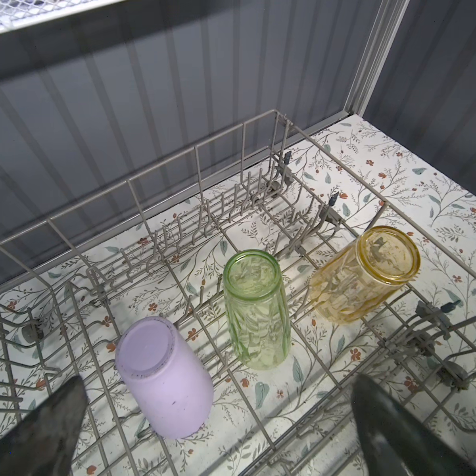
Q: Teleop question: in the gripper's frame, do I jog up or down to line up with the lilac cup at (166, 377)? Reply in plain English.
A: To aim directly at the lilac cup at (166, 377), the end effector must shift, in its own frame, down.
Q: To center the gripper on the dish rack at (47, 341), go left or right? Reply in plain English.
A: Horizontally, the dish rack at (47, 341) is offset from the gripper to the left.
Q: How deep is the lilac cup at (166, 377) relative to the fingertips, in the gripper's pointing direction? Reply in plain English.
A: Ignoring sideways offset, the lilac cup at (166, 377) is ahead of the fingertips along the gripper's pointing direction by 9.6 centimeters.
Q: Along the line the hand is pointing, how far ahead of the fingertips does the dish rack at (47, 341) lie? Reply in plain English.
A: The remaining forward travel before the fingers are even with the dish rack at (47, 341) is 24.4 centimeters.
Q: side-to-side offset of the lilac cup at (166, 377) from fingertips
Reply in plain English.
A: To be in line with the lilac cup at (166, 377), the fingertips should slide 4.6 centimeters left.
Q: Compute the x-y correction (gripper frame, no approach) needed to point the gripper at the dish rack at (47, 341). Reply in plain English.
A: To center the dish rack at (47, 341) on the tool axis, the gripper moves 26.9 centimeters left and 23.9 centimeters down.
